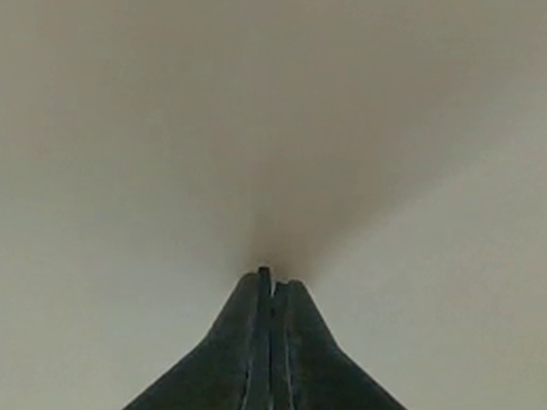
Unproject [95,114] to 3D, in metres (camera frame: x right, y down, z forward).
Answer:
(-0.029, -0.015, 0.137)

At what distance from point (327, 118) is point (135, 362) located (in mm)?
65

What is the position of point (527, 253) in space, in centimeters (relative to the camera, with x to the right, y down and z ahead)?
(4.6, 0.9, 14.9)

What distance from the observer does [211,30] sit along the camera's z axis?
0.129 meters

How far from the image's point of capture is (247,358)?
0.104m

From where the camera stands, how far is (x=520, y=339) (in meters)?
0.160

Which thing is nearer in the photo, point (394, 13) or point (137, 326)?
point (394, 13)

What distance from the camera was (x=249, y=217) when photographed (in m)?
0.147

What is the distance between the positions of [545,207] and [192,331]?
70 millimetres

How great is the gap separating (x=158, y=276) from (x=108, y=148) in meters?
0.027

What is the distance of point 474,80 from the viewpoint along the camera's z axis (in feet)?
0.434

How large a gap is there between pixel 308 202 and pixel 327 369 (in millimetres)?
50

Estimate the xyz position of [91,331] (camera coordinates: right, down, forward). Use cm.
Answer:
(-3.5, 2.4, 16.1)

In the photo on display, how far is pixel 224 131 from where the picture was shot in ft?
0.453

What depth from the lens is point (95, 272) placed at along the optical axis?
15.4cm

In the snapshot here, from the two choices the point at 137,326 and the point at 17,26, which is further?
the point at 137,326

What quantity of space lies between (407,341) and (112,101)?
0.072 metres

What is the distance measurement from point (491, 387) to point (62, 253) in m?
0.088

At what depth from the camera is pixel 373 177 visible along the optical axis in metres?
0.142

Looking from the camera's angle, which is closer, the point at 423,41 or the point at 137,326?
the point at 423,41

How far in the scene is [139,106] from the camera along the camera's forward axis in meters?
0.136
